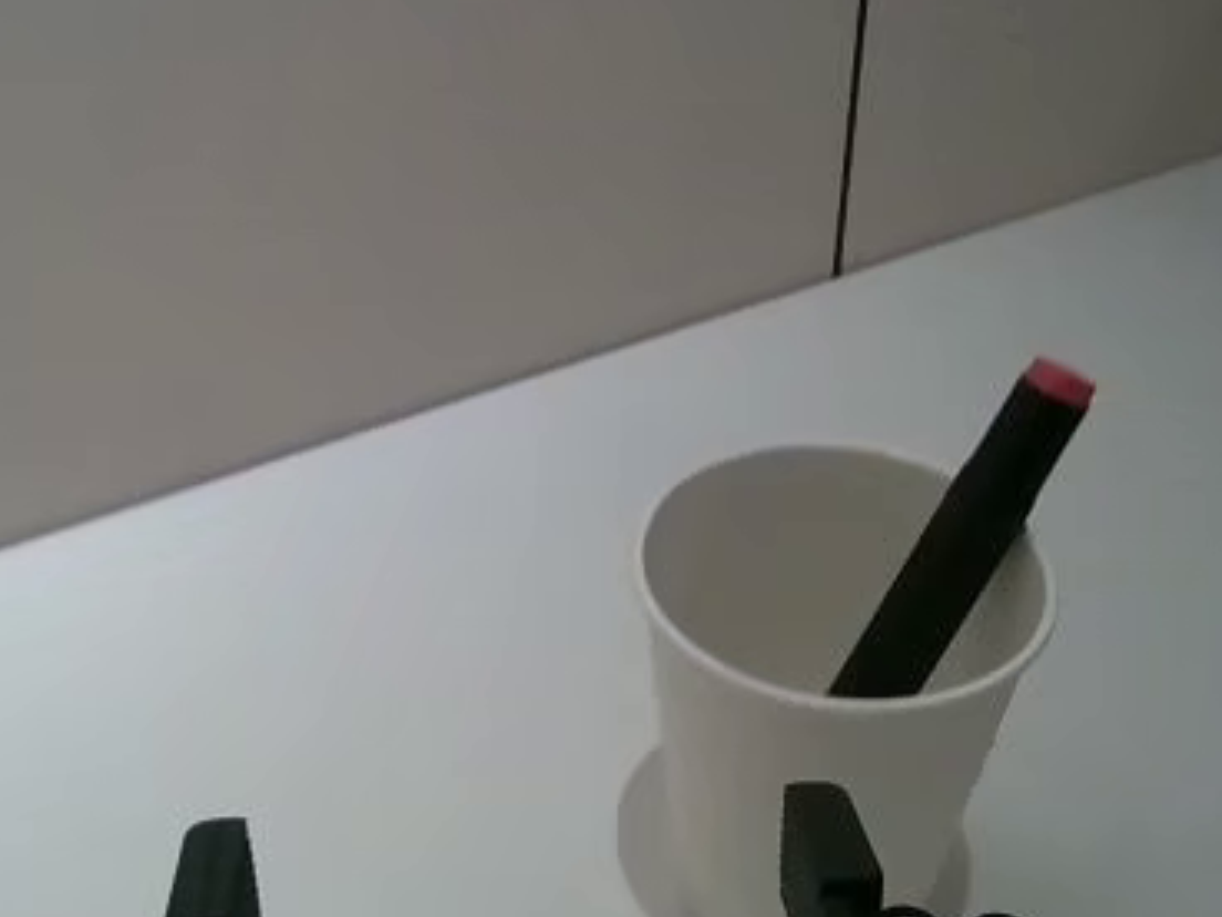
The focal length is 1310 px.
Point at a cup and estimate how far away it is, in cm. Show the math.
Pixel: (851, 715)
Edge pixels: (657, 728), (1014, 688)
Size in pixels = sqrt((1014 - 657)^2 + (728 - 688)^2) = 359 px
Actual size ≈ 7.6 cm
Depth = focal length * actual size / size in pixels = 1310 * 7.6 / 359 = 27.7 cm
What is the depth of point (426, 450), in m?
0.515
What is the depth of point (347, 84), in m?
0.475
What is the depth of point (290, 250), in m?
0.499
